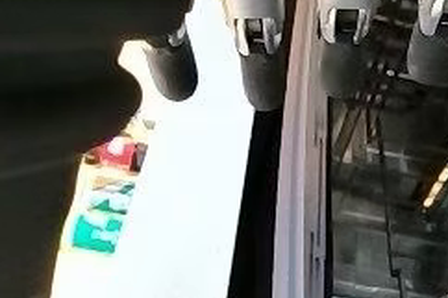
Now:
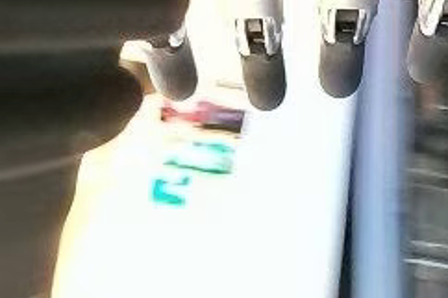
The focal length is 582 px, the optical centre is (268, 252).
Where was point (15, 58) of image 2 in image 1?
on the gripper
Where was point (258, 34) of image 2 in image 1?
on the gripper
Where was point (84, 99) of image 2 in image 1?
on the gripper
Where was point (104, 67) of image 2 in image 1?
on the gripper
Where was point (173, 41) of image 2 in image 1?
on the gripper
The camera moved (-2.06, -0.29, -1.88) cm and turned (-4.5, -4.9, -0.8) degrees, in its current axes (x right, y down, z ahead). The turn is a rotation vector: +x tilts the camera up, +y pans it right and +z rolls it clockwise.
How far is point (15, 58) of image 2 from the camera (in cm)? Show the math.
In image 1: it moves with the camera, so can't triangulate
Depth by eye ≈ 5.3 cm
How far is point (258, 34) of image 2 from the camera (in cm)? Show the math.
In image 1: it moves with the camera, so can't triangulate
Depth by eye ≈ 15.1 cm
